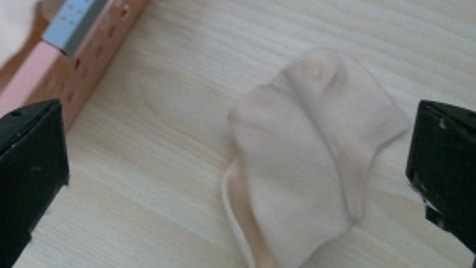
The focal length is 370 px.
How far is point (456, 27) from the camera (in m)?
0.231
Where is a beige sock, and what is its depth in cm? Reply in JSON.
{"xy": [315, 122], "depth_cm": 21.9}
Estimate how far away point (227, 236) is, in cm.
20.6
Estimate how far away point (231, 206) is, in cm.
21.0
